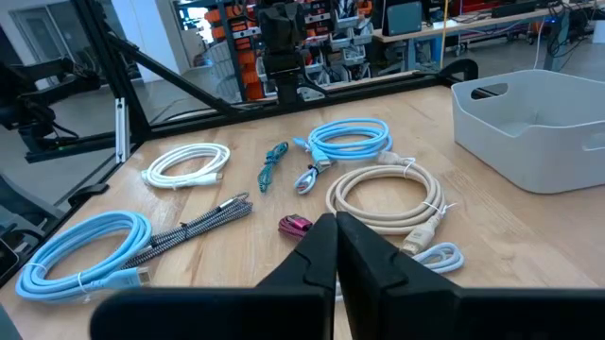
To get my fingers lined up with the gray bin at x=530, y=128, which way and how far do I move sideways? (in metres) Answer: right 0.213 m
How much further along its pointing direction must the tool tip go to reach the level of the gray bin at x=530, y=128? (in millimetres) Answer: ~201 mm
